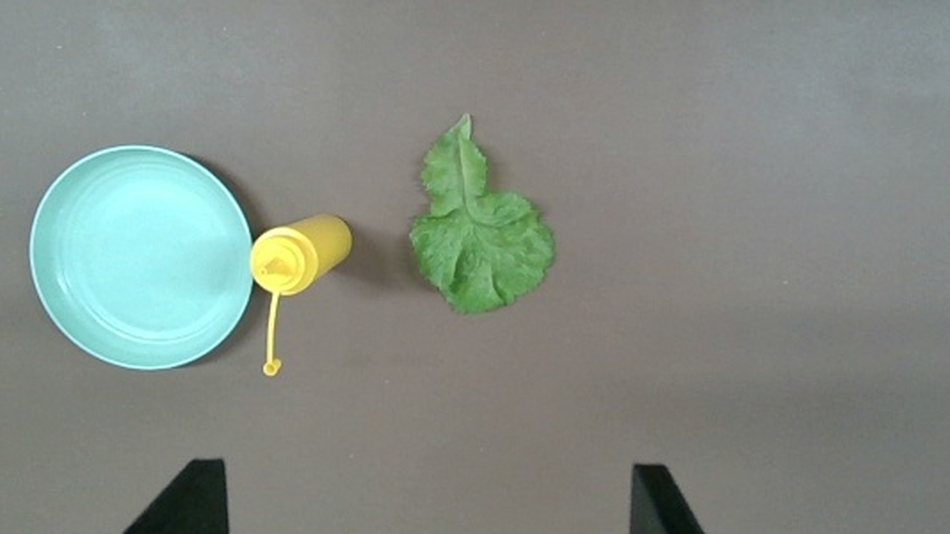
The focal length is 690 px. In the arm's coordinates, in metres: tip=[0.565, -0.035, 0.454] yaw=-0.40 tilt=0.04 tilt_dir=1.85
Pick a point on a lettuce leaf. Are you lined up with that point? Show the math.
Lettuce leaf: at (483, 244)
Going straight down, the gripper lands at: (477, 254)
Gap right in the picture ≈ 0.005 m
Gap up in the picture ≈ 0.009 m
Picture right, in the arm's axes = (cos(yaw), sin(yaw)) = (cos(-0.40), sin(-0.40)) = (0.921, -0.389)
Picture up, in the arm's axes = (-sin(yaw), cos(yaw)) = (0.389, 0.921)
Move = gap right · picture right + gap up · picture up = 0.005 · (0.921, -0.389) + 0.009 · (0.389, 0.921) = (0.008, 0.006) m
Goal = tip + move = (0.565, -0.035) + (0.008, 0.006) = (0.573, -0.029) m
Length of the move = √(0.008² + 0.006²) = 0.010 m
Lined up (within 0.02 m)? 0.010 < 0.02, so yes
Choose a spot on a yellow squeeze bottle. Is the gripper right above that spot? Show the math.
Yellow squeeze bottle: at (292, 253)
Going straight down, the gripper lands at: (477, 254)
Gap right in the picture ≈ -0.122 m
Gap up in the picture ≈ 0.019 m
Picture right, in the arm's axes = (cos(yaw), sin(yaw)) = (cos(-0.40), sin(-0.40)) = (0.921, -0.389)
Picture up, in the arm's axes = (-sin(yaw), cos(yaw)) = (0.389, 0.921)
Move = gap right · picture right + gap up · picture up = -0.122 · (0.921, -0.389) + 0.019 · (0.389, 0.921) = (-0.105, 0.065) m
Goal = tip + move = (0.565, -0.035) + (-0.105, 0.065) = (0.460, 0.030) m
Length of the move = √((-0.105)² + 0.065²) = 0.123 m
Lined up (within 0.02 m)? 0.123 ≥ 0.02, so no
